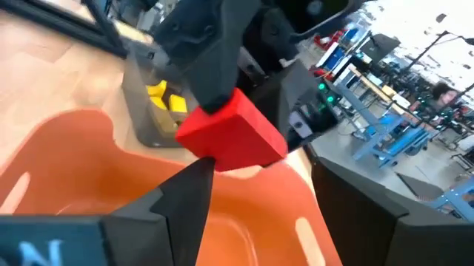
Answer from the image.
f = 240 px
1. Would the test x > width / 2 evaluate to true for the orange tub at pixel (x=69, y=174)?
no
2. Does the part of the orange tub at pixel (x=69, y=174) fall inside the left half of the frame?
yes
